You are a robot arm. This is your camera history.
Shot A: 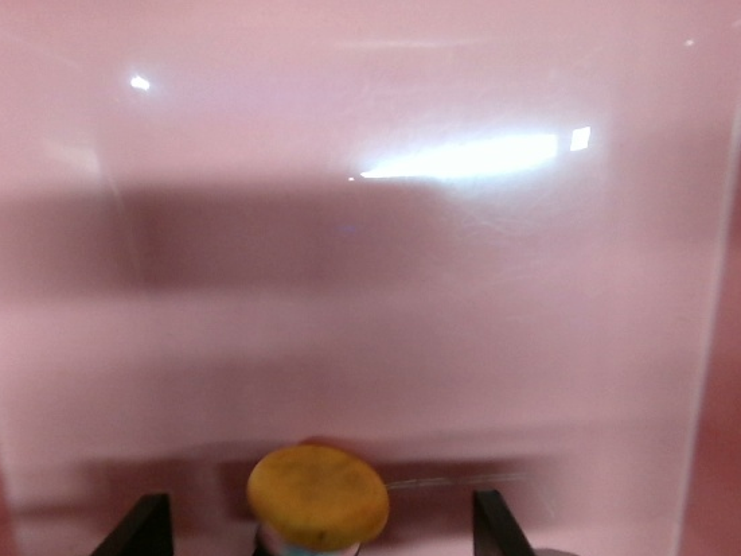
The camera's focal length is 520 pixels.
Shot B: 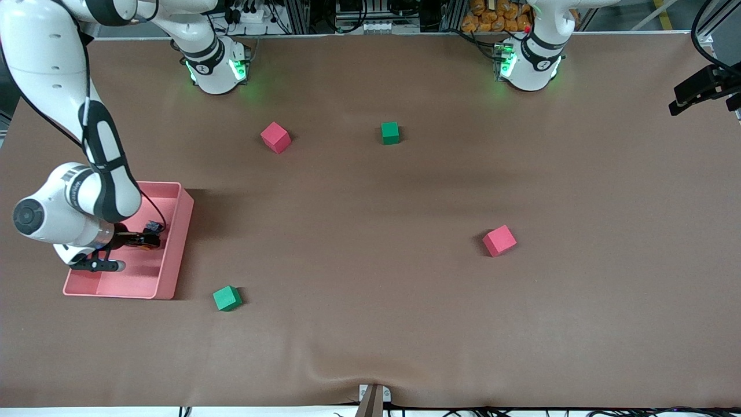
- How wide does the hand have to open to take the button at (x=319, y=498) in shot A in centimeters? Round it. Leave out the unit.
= 4
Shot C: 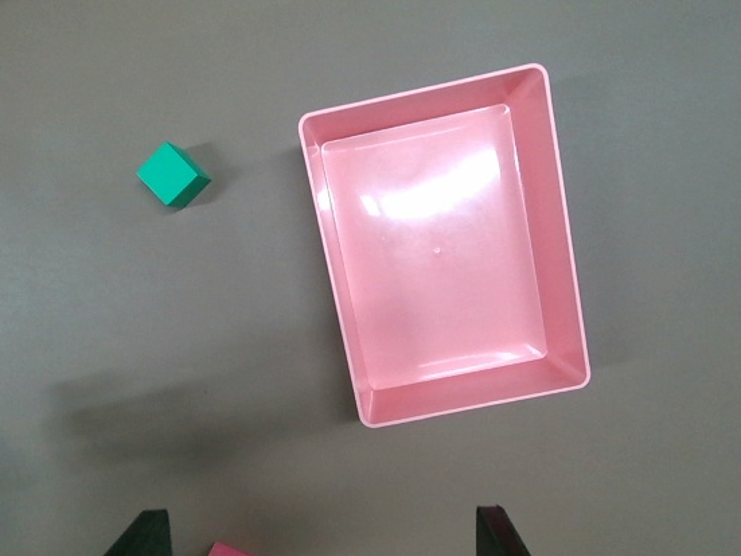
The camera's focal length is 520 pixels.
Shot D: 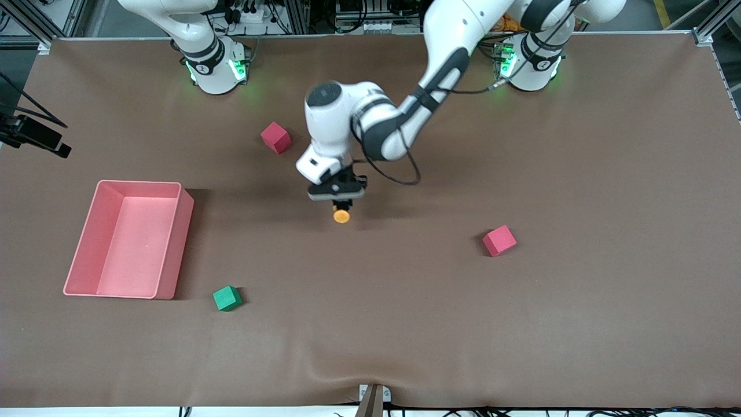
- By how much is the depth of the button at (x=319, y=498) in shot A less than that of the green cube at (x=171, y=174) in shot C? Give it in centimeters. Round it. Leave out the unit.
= 41
